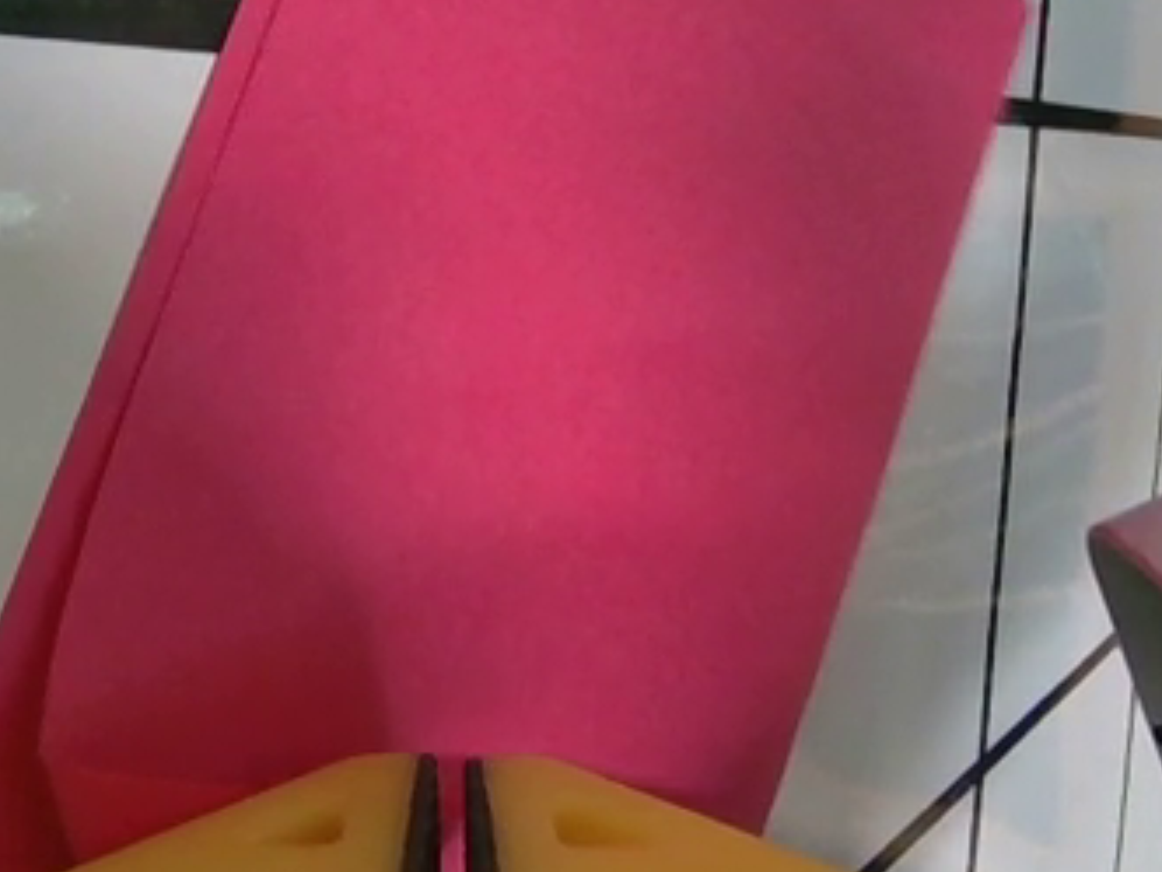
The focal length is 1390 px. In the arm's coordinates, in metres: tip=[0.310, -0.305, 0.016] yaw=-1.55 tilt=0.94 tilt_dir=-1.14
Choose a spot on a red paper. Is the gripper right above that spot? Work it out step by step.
Red paper: at (481, 446)
Where the gripper would land: (358, 780)
Offset right in the picture ≈ 0.012 m
Offset up in the picture ≈ 0.023 m
Picture right, in the arm's axes = (cos(yaw), sin(yaw)) = (cos(-1.55), sin(-1.55)) = (0.021, -1.000)
Picture up, in the arm's axes = (-sin(yaw), cos(yaw)) = (1.000, 0.021)
Move = offset right * picture right + offset up * picture up = 0.012 * (0.021, -1.000) + 0.023 * (1.000, 0.021) = (0.023, -0.012) m
Target = tip + move = (0.310, -0.305) + (0.023, -0.012) = (0.333, -0.317) m
Distance to move = sqrt(0.023^2 + (-0.012)^2) = 0.026 m
Lined up (within 0.02 m)? 0.026 >= 0.02, so no
